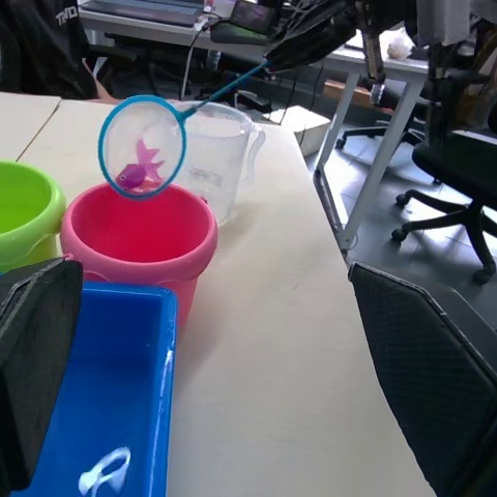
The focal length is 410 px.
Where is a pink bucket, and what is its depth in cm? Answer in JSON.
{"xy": [171, 228], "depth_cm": 32.2}
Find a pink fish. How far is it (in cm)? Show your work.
Pixel: (132, 178)
Opposite edges: (133, 189), (156, 149)
Span in pixels = sqrt((156 - 133)^2 + (189 - 149)^2) = 46 px
True span ≈ 3.2 cm
Depth = focal length * true span / span in pixels = 410 * 3.2 / 46 = 28.5 cm
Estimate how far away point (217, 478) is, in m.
0.239
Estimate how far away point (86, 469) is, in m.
0.223
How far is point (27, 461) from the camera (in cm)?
6.6
